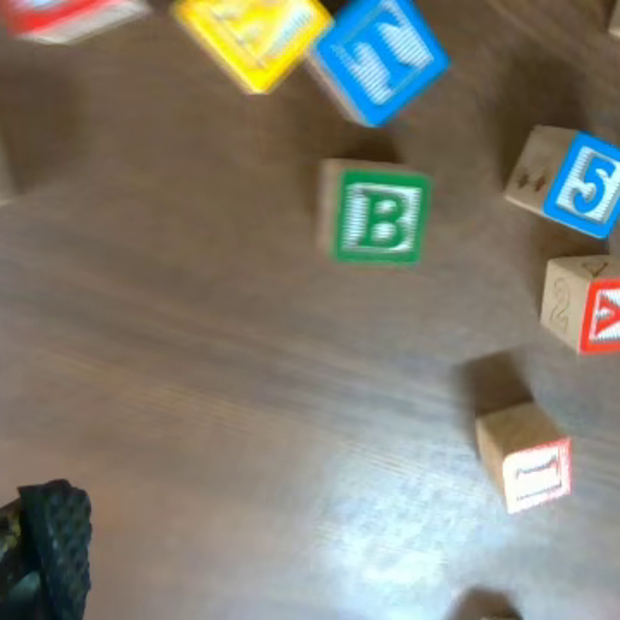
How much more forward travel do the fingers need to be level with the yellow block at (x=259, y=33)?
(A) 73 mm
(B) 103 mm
B

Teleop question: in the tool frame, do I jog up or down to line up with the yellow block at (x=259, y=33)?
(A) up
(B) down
A

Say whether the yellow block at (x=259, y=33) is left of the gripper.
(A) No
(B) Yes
B

